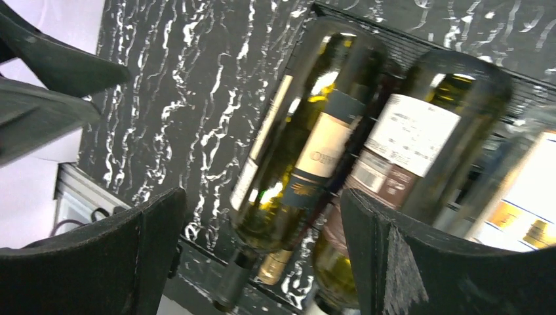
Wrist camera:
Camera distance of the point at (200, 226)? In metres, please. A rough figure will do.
~0.51 metres

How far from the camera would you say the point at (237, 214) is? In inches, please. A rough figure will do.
~10 inches

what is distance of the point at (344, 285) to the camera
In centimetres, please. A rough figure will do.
~22 centimetres

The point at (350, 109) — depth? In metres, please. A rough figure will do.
~0.22 metres

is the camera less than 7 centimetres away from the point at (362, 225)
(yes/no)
no

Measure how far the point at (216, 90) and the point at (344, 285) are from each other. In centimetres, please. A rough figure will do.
~37 centimetres

